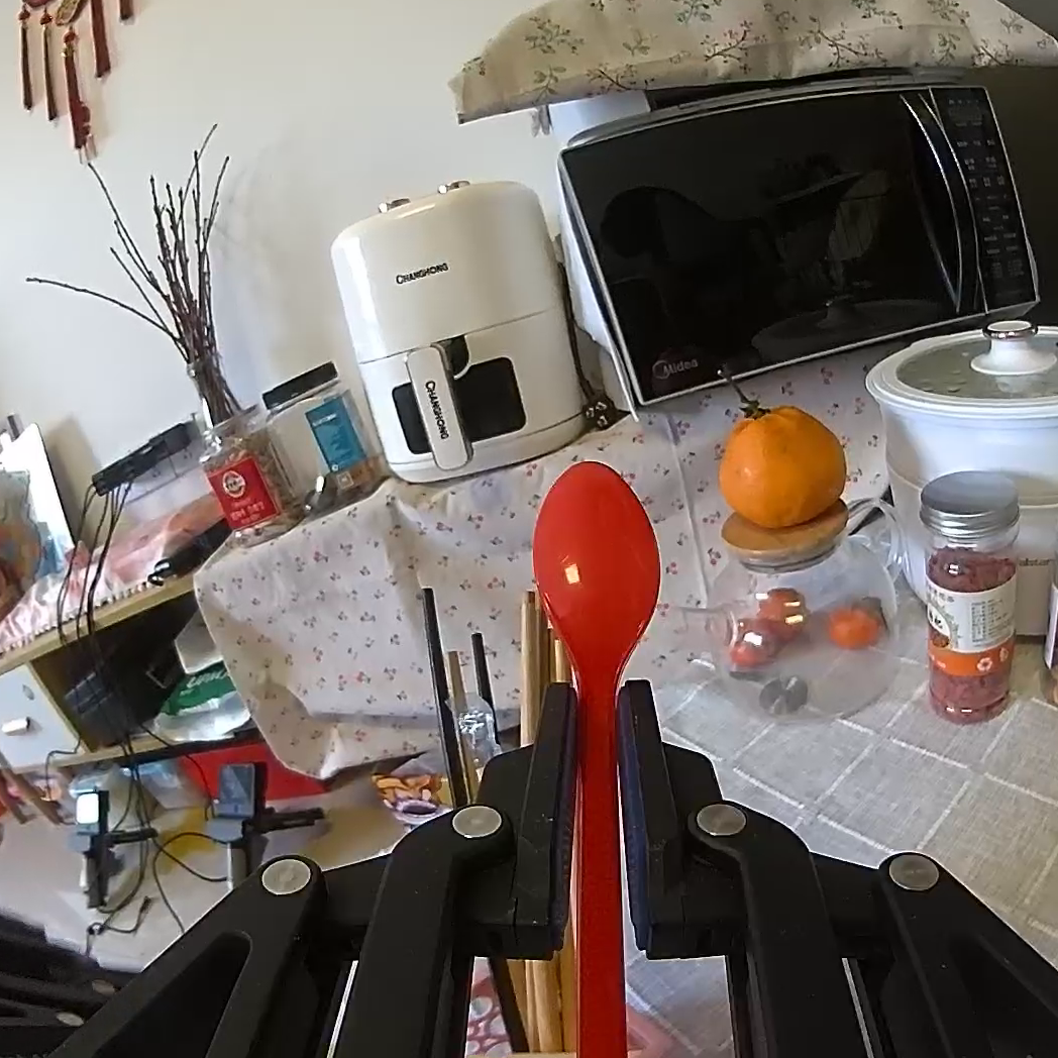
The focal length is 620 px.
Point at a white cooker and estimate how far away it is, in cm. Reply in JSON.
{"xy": [1053, 408], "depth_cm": 27.9}
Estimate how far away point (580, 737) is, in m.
0.113
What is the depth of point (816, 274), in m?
0.510
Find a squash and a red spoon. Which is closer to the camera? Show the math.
Squash: pixel (784, 466), depth ≈ 34.5 cm
Red spoon: pixel (594, 535), depth ≈ 12.9 cm
Depths: 12.9 < 34.5
Answer: red spoon
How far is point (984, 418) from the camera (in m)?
0.309
